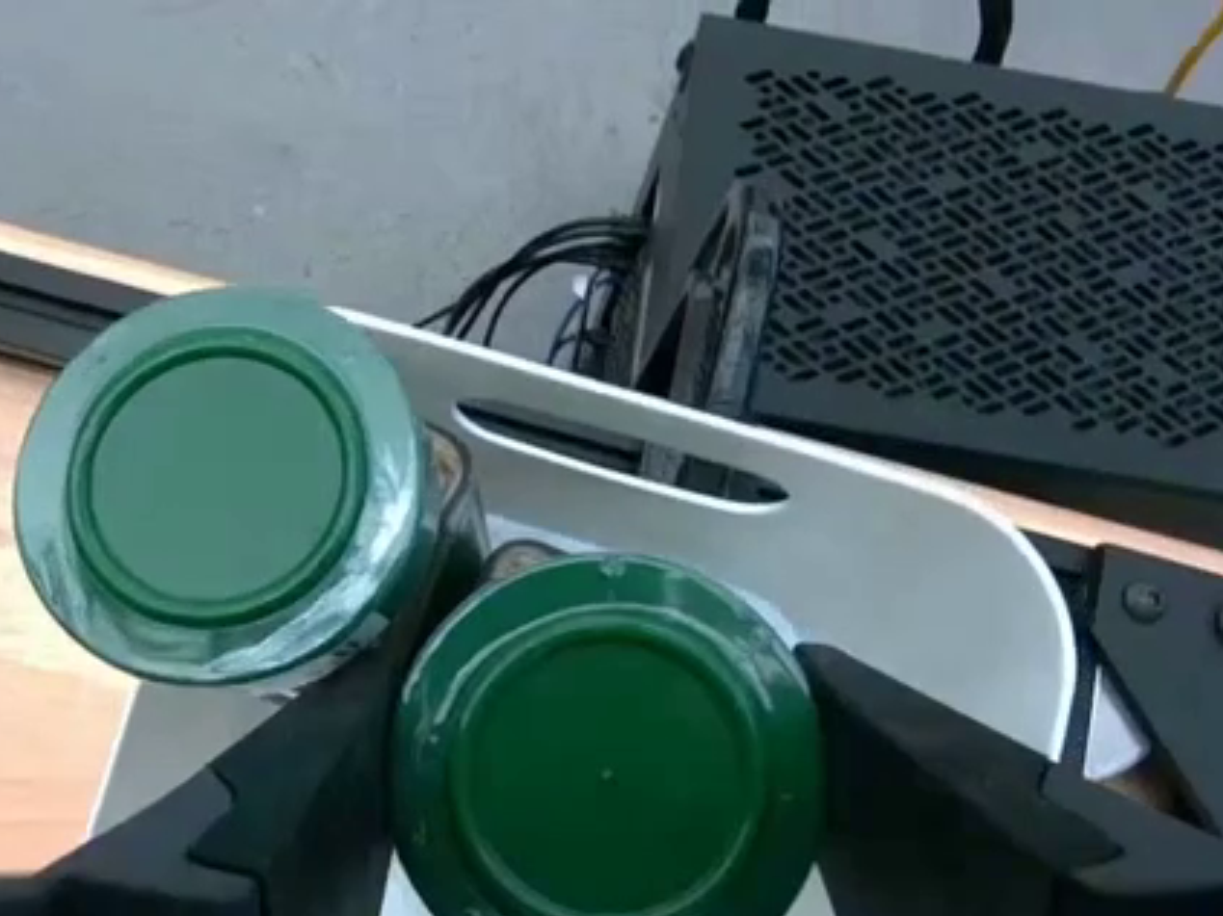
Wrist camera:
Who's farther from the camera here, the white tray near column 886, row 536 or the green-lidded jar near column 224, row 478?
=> The white tray.
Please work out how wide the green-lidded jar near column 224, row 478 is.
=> 4.4 centimeters.
